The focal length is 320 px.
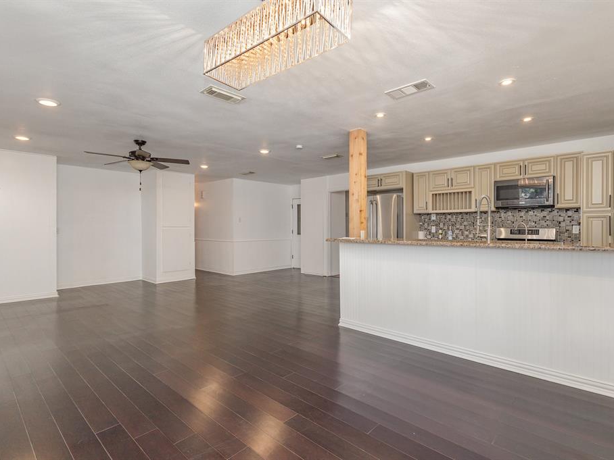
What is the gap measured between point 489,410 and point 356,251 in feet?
7.30

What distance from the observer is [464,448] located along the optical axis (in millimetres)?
1817

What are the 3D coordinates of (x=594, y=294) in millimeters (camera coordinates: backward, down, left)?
(-2447, 515, -2308)

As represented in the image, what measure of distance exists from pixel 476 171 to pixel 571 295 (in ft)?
11.6

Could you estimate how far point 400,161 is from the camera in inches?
261

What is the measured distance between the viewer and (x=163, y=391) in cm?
259

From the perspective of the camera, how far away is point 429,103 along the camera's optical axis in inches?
136

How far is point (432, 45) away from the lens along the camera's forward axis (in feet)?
7.76

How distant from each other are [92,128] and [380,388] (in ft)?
15.6

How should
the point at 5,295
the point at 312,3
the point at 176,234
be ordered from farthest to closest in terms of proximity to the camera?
the point at 176,234, the point at 5,295, the point at 312,3

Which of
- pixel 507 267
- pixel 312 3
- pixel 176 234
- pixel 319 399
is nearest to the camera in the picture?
pixel 312 3

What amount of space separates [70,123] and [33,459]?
385 cm

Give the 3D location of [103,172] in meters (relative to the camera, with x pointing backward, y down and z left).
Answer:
(-7.63, -1.33, 4.68)

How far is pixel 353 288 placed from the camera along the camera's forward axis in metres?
4.11

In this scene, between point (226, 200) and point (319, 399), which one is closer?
point (319, 399)

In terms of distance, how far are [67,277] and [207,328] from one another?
16.2 ft

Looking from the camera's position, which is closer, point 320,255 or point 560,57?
point 560,57

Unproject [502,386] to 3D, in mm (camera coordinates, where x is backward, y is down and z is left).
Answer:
(-2523, 1272, -1592)

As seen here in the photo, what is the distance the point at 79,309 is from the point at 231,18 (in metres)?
5.18

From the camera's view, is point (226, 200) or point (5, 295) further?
point (226, 200)

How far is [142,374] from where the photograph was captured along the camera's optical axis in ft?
9.54

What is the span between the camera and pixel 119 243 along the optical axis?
797cm

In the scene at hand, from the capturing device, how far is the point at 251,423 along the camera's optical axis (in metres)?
2.12
